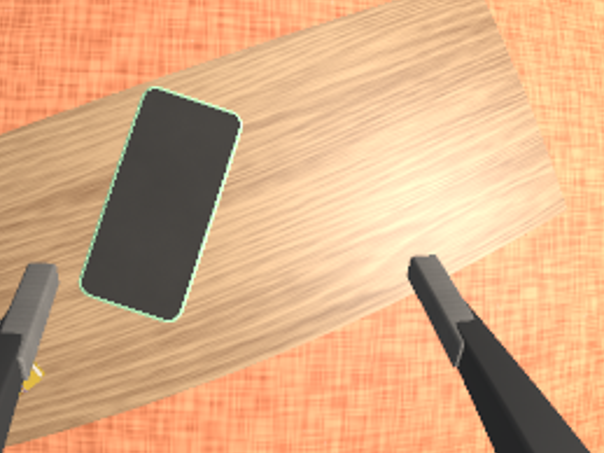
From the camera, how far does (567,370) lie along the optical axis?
19.28 inches

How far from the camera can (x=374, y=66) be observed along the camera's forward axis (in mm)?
443

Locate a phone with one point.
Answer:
(162, 204)

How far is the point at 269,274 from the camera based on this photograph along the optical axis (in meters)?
0.42

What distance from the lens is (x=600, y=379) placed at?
0.50 m

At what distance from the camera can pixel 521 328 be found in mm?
477
